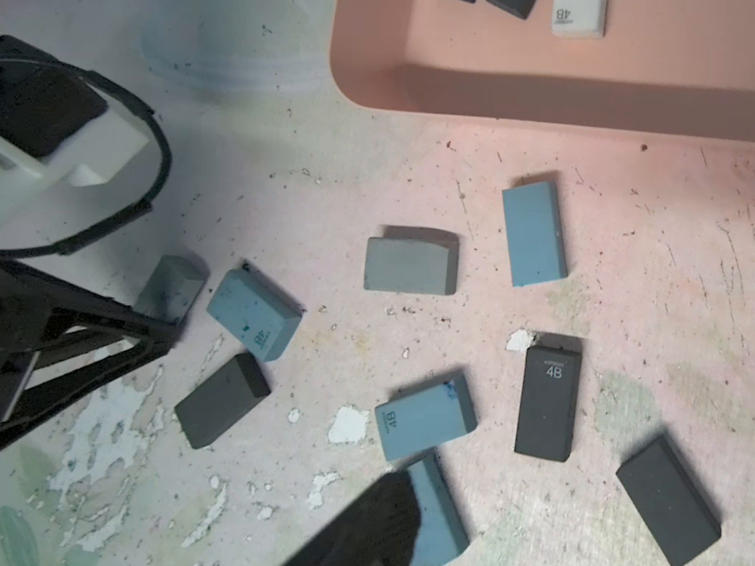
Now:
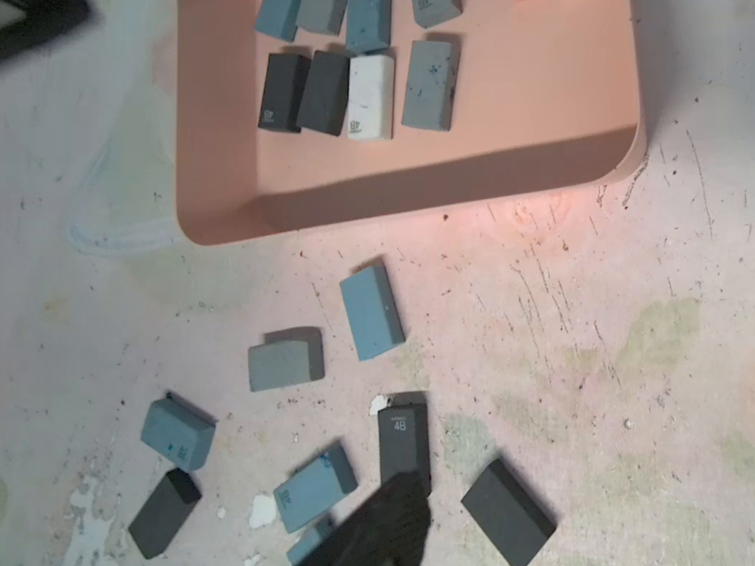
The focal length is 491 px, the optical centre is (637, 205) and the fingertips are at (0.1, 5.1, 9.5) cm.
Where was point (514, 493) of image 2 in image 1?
[682, 478]
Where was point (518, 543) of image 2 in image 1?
[683, 534]
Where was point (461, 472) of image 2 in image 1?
[611, 439]
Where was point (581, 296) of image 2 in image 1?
out of view
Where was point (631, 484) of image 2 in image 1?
out of view
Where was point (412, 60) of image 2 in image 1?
out of view
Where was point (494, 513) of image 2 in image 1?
[657, 493]
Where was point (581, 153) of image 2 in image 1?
out of view
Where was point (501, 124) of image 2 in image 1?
[742, 59]
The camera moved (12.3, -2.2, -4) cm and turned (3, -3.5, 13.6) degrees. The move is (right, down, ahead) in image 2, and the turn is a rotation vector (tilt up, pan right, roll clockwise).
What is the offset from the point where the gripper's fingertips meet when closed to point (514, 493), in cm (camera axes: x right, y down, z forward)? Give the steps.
Same point in image 1: (682, 478)
Lens distortion: small
Corrected for the turn = (682, 478) rotated by (-3, 3.5, -13.6) degrees = (783, 493)
Parallax in x = 783 − 514 = 269 px
Pixels from centre = 783 − 637 = 146 px
Depth = (focal length × move right − pixels from centre × move ahead) ÷ parallax = (491 × 12.3 − 146 × (-4)) ÷ 269 = (6039.3 − (-584)) ÷ 269 = 6623.3 ÷ 269 = 24.6 cm
Right of the camera ≈ -6.2 cm
Down from the camera ≈ 13.5 cm
From the fingertips = (right, down, depth) − fingertips = (-6.2, 13.5, 24.6) − (0.1, 5.1, 9.5) = (-6.3, 8.4, 15.1) cm
Is that point where the fingertips would close? no
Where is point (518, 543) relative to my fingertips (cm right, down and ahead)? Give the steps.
Same point in image 1: (683, 534)
Lens distortion: small
Corrected for the turn = (683, 534) rotated by (-3, 3.5, -13.6) degrees = (799, 552)
Parallax in x = 799 − 518 = 281 px
Pixels from centre = 799 − 637 = 162 px
Depth = (focal length × move right − pixels from centre × move ahead) ÷ parallax = (491 × 12.3 − 162 × (-4)) ÷ 281 = (6039.3 − (-648)) ÷ 281 = 6687.3 ÷ 281 = 23.8 cm
Right of the camera ≈ -5.8 cm
Down from the camera ≈ 15.3 cm
From the fingertips = (right, down, depth) − fingertips = (-5.8, 15.3, 23.8) − (0.1, 5.1, 9.5) = (-5.9, 10.2, 14.3) cm
Is that point where the fingertips would close? no
